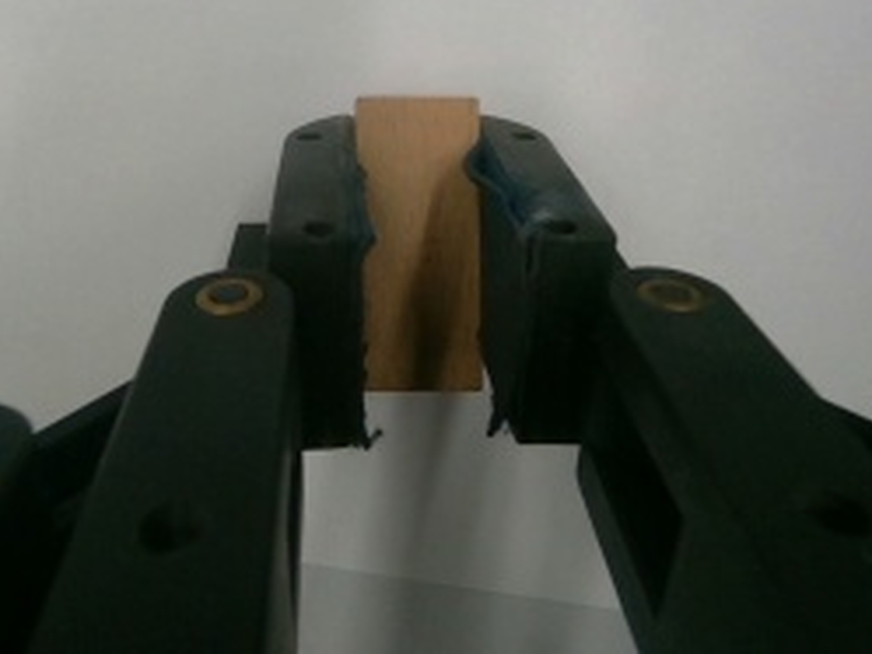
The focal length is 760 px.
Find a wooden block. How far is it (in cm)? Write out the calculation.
Position in the image: (414, 131)
Endpoints: (418, 98), (421, 389)
Size in pixels = sqrt((421 - 418)**2 + (389 - 98)**2) = 291 px
Real size ~ 3.9 cm
Depth = focal length * real size / size in pixels = 760 * 3.9 / 291 = 10.2 cm
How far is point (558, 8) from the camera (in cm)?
11.5
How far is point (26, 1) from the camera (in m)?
0.115
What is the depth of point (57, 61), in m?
0.115
